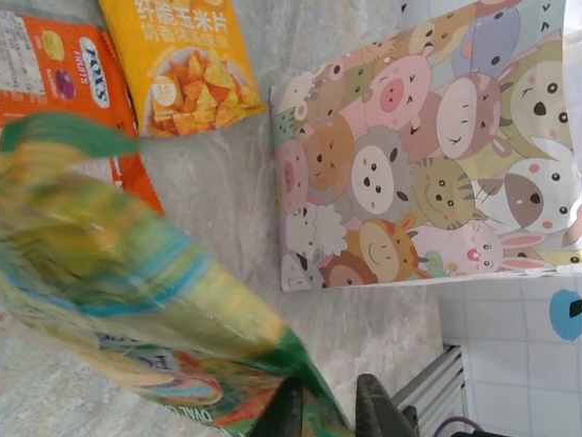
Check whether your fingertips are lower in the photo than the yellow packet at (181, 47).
Yes.
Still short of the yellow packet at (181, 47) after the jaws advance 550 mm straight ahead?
No
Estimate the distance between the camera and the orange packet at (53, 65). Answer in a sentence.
From the lens, the orange packet at (53, 65) is about 239 mm away.
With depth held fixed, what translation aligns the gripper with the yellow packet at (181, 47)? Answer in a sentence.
The lateral and vertical move bringing the gripper in line with the yellow packet at (181, 47) is 111 mm to the left and 69 mm up.
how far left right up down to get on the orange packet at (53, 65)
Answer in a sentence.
The horizontal and vertical correction to target the orange packet at (53, 65) is 161 mm to the left and 61 mm up.
